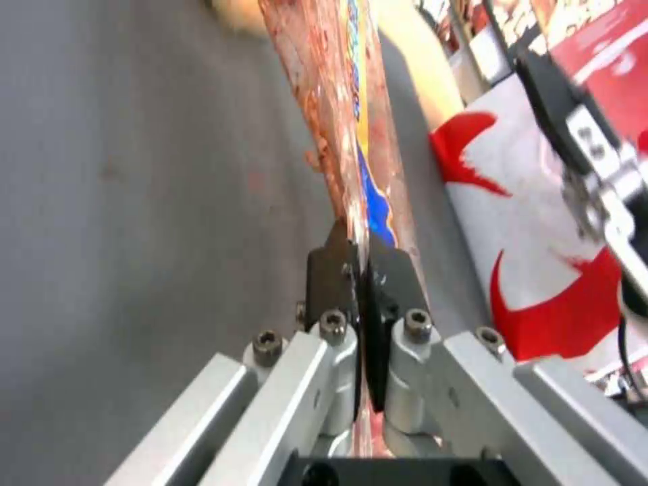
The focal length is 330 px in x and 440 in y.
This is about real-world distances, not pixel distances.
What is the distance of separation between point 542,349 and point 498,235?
10.3cm

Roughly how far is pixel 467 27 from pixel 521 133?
1348 mm

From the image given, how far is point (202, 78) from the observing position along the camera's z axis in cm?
18.4

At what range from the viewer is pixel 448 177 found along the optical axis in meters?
0.437

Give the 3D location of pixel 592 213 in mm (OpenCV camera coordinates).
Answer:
(147, -13, 178)

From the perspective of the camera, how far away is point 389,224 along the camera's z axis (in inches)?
5.77

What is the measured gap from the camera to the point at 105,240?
0.122 metres

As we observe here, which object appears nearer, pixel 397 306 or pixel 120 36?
pixel 397 306

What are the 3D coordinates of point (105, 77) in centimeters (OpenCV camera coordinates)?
(-9.5, -5.5, 14.2)

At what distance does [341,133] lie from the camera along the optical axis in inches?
5.08

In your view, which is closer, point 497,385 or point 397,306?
point 497,385

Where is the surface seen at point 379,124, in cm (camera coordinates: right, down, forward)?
(2.6, -4.2, 15.2)

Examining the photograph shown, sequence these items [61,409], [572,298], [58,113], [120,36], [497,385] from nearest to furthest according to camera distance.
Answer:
1. [497,385]
2. [61,409]
3. [58,113]
4. [120,36]
5. [572,298]

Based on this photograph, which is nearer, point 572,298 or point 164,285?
point 164,285

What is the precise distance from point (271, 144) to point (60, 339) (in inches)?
5.38

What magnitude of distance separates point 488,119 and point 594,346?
21.7cm

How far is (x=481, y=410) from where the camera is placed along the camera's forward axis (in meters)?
0.072

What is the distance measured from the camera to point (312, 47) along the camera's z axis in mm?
133

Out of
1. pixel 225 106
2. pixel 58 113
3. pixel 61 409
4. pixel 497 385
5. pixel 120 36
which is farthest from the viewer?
pixel 225 106

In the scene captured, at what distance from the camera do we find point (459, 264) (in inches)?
14.62

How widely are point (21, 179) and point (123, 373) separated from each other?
6.0 cm

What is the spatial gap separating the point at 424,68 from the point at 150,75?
0.539m

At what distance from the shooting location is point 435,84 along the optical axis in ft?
1.994
